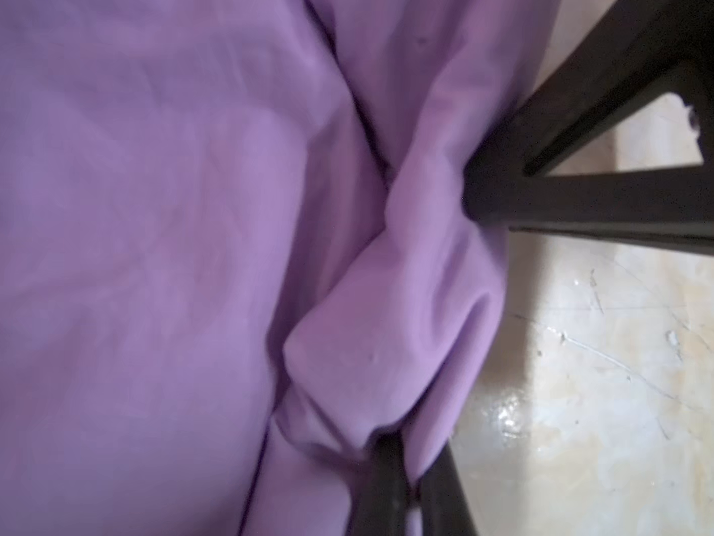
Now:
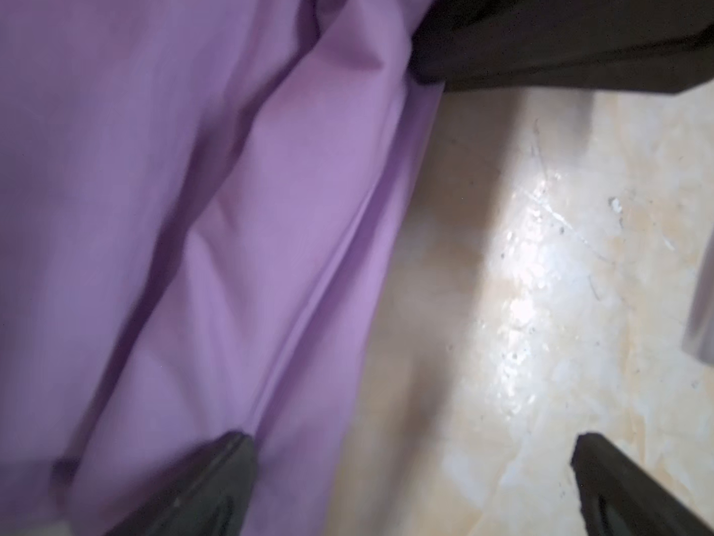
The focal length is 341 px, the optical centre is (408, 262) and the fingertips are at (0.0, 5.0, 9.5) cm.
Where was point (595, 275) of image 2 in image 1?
[662, 415]
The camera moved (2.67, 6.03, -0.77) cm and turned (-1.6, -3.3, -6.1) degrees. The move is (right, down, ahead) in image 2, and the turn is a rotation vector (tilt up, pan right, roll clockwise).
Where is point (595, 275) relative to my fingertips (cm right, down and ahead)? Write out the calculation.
Match in image 1: (662, 415)
Lens distortion: small
Without the rotation = (662, 415) rotated by (1.6, 3.3, 6.1) degrees = (672, 438)
Disparity in y = 438 − 275 = 163 px
Pixels from centre = 438 − 262 = 176 px
Depth = (focal length × move down − pixels from centre × move ahead) ÷ disparity = (341 × 6.03 − 176 × (-0.77)) ÷ 163 = (2056.23 − (-135.52)) ÷ 163 = 2191.75 ÷ 163 = 13.4 cm
Right of the camera = (x − centre x) × depth ÷ focal length = (595 − 408) × 13.4 ÷ 341 = 7.3 cm
Down from the camera = (y − centre y) × depth ÷ focal length = (275 − 262) × 13.4 ÷ 341 = 0.5 cm
From the fingertips = (right, down, depth) − fingertips = (7.3, 0.5, 13.4) − (0.0, 5.0, 9.5) = (7.3, -4.5, 3.9) cm
Between the fingers? no
